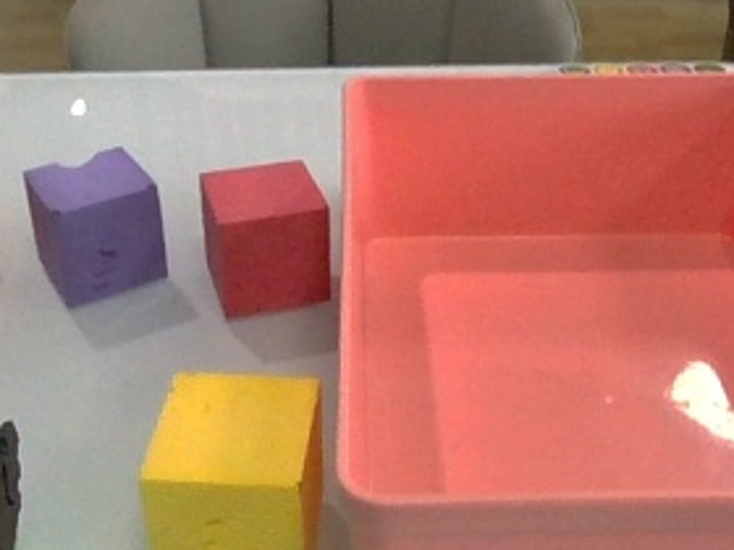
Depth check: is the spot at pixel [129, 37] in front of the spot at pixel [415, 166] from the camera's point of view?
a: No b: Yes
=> a
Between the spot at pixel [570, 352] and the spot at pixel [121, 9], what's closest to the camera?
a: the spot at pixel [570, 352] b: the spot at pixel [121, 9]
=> a
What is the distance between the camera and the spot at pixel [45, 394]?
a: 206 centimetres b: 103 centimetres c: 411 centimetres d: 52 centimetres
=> d
